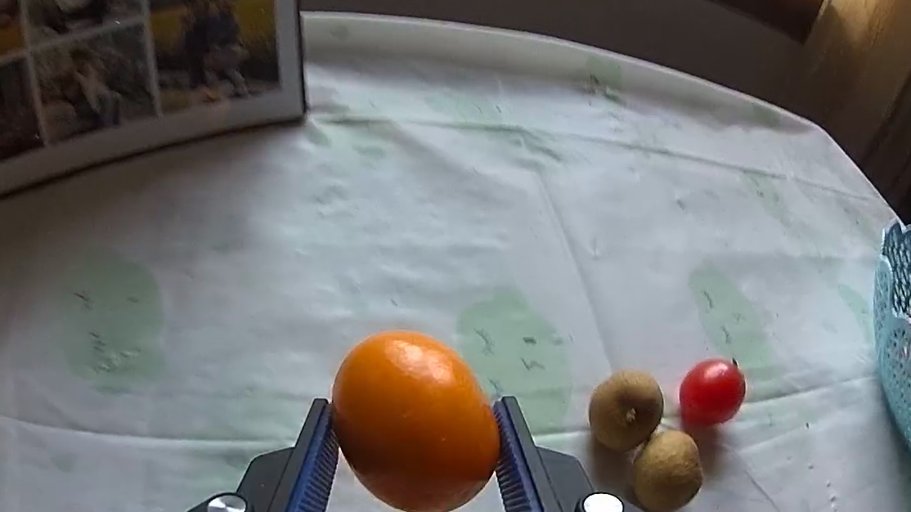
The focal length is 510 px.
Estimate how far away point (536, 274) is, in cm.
21.1
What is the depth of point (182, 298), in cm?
17.8
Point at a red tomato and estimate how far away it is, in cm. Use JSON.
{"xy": [712, 391], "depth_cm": 16.0}
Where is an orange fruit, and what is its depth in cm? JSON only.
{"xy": [412, 416], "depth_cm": 10.0}
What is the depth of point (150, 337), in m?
0.17
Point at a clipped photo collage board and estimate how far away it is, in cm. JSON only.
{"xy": [62, 43], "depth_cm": 18.2}
